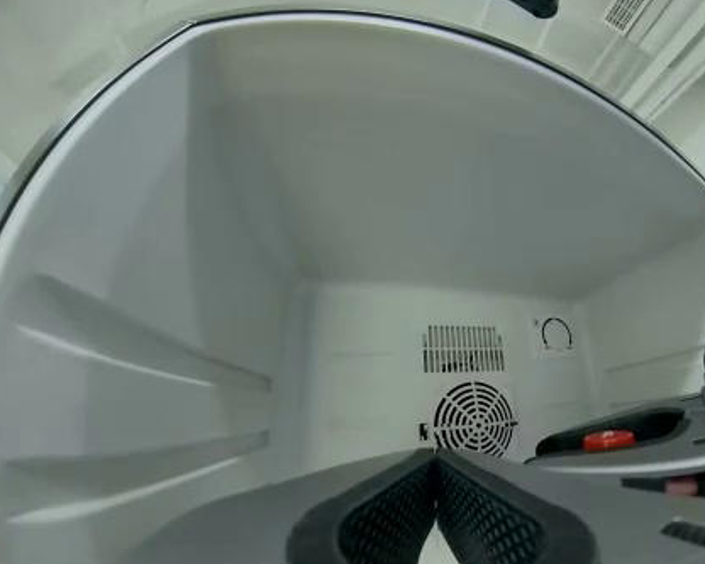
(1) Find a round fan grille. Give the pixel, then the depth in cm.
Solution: [471, 420], 19.5 cm
